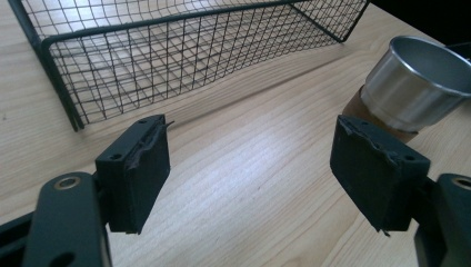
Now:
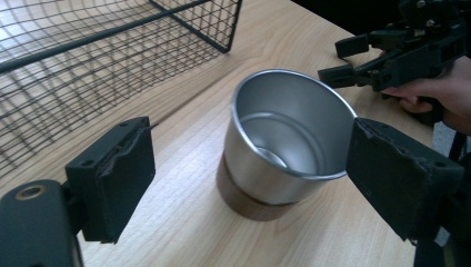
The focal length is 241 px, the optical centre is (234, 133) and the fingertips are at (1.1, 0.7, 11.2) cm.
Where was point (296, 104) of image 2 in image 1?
[428, 64]
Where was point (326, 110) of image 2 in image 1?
[449, 72]
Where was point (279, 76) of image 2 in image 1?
[417, 44]
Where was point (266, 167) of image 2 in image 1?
[415, 83]
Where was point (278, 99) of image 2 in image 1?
[415, 60]
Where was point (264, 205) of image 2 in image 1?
[389, 128]
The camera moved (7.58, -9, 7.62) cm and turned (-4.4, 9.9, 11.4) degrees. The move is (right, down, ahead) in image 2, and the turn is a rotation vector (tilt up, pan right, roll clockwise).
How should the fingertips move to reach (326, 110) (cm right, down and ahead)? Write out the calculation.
Same point in image 1: (449, 72)
Lens distortion: small
Without the rotation = (449, 72) rotated by (4.4, -9.9, -11.4) degrees = (373, 27)
Shift in y = 27 − 110 = -83 px
Pixels from centre = 27 − 133 = -106 px
Depth = (focal length × move down − pixels from centre × move ahead) / shift = (241 × (-9) − (-106) × 7.62) / (-83) = (-2169 − (-807.72)) / (-83) = -1361.28 / (-83) = 16.4 cm
Right of the camera = (x − centre x) × depth / focal length = (326 − 234) × 16.4 / 241 = 6.3 cm
Down from the camera = (y − centre y) × depth / focal length = (110 − 133) × 16.4 / 241 = -1.6 cm
Offset = (right, down, depth) − fingertips = (6.3, -1.6, 16.4) − (1.1, 0.7, 11.2) = (5.2, -2.3, 5.2) cm
If I closed now, would that point be between the fingertips? no
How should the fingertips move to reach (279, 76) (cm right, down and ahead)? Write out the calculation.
Same point in image 1: (417, 44)
Lens distortion: small
Without the rotation = (417, 44) rotated by (4.4, -9.9, -11.4) degrees = (343, 4)
Shift in y = 4 − 76 = -72 px
Pixels from centre = 4 − 133 = -129 px
Depth = (focal length × move down − pixels from centre × move ahead) / shift = (241 × (-9) − (-129) × 7.62) / (-72) = (-2169 − (-982.98)) / (-72) = -1186.02 / (-72) = 16.5 cm
Right of the camera = (x − centre x) × depth / focal length = (279 − 234) × 16.5 / 241 = 3.1 cm
Down from the camera = (y − centre y) × depth / focal length = (76 − 133) × 16.5 / 241 = -3.9 cm
Offset = (right, down, depth) − fingertips = (3.1, -3.9, 16.5) − (1.1, 0.7, 11.2) = (2.0, -4.6, 5.3) cm
If I closed now, would that point be between the fingertips? no
